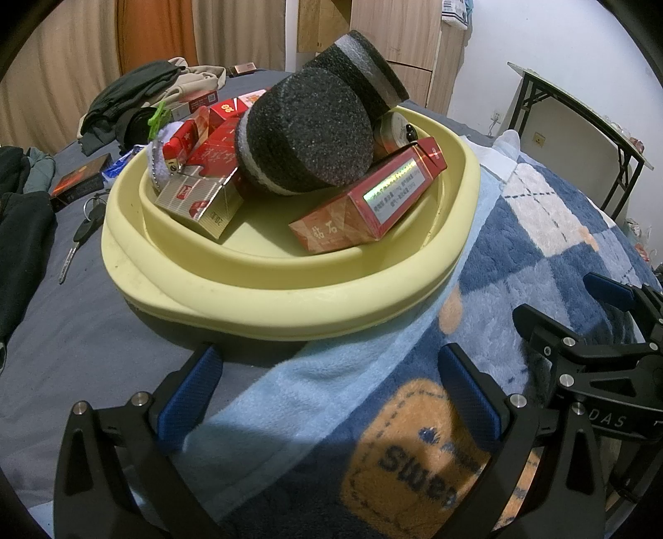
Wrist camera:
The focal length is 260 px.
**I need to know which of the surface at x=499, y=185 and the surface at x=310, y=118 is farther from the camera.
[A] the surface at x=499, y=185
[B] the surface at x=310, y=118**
[A] the surface at x=499, y=185

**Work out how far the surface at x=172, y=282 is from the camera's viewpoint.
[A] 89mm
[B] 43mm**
[A] 89mm

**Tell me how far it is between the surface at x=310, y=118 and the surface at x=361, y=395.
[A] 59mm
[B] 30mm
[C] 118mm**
[C] 118mm

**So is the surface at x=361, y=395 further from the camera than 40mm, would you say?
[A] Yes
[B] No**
[A] Yes

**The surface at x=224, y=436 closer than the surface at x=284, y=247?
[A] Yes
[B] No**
[A] Yes

